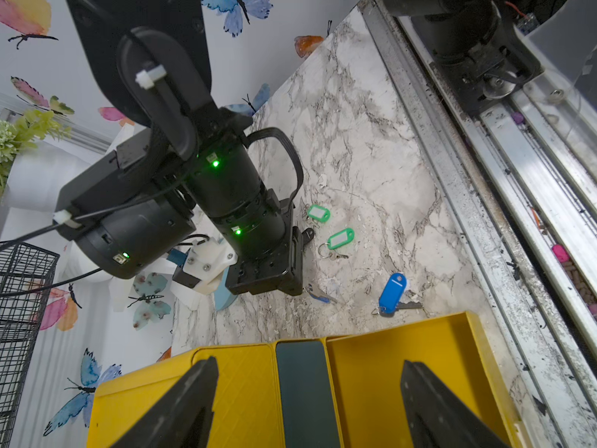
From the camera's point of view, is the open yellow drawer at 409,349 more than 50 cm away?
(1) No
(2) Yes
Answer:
(1)
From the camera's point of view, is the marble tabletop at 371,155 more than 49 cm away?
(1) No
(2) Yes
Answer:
(1)
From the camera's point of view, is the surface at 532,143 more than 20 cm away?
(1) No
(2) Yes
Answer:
(2)
